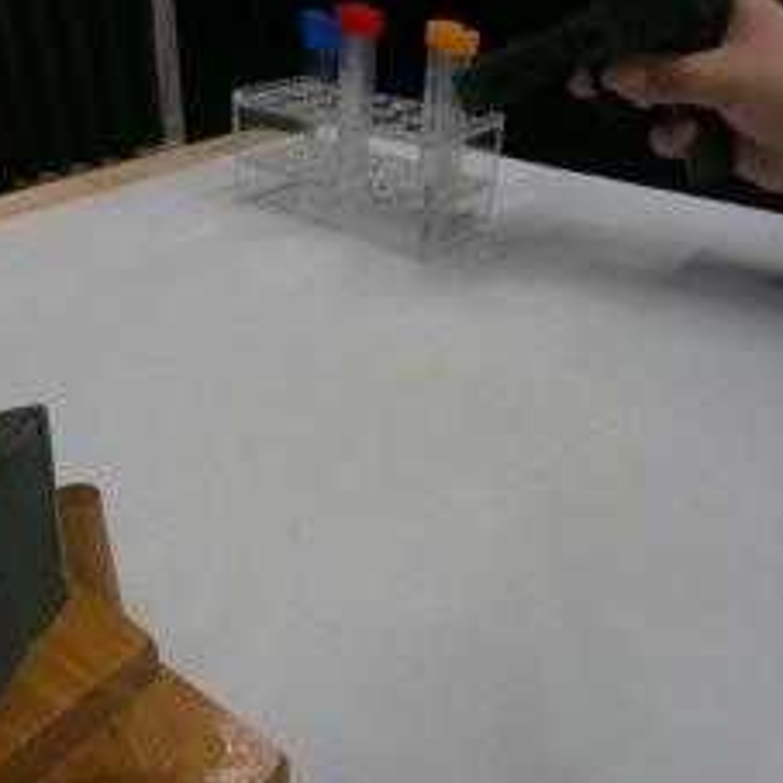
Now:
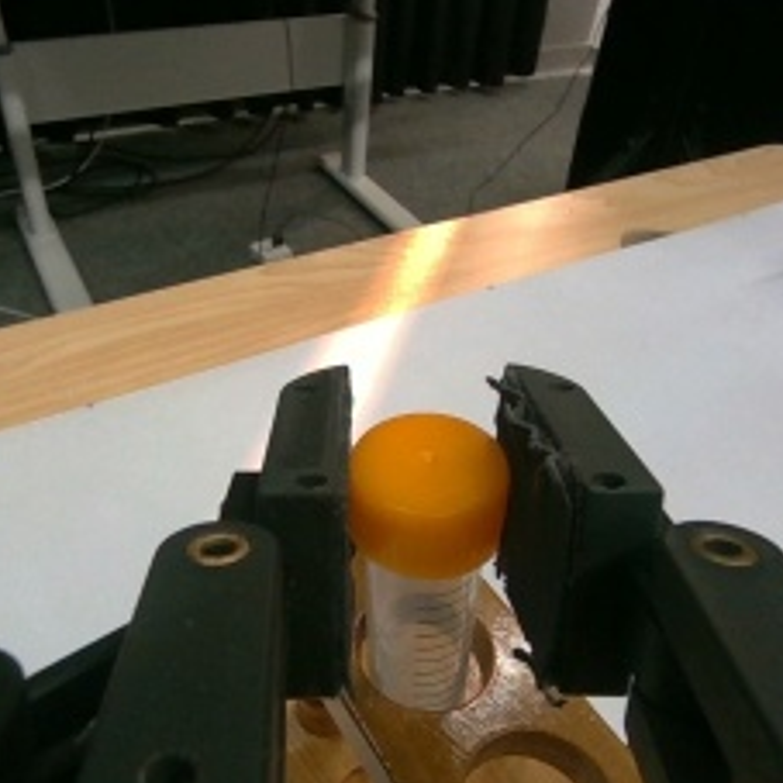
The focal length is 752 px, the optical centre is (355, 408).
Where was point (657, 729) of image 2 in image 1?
on the gripper
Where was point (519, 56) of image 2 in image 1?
[142, 129]
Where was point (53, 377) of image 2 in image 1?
out of view
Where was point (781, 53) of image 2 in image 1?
hidden
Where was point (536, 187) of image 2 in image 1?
hidden
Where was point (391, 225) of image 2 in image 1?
hidden
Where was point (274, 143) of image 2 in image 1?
out of view
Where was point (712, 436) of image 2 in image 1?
[100, 291]
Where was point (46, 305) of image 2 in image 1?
out of view
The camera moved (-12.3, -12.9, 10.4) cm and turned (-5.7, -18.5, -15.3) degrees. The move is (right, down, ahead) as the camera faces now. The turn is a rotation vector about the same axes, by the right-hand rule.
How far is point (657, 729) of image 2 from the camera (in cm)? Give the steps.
Same point in image 1: it moves with the camera, so can't triangulate
Depth: about 7.0 cm
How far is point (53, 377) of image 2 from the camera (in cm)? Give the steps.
Same point in image 1: out of view, so can't triangulate
Depth: about 33.5 cm
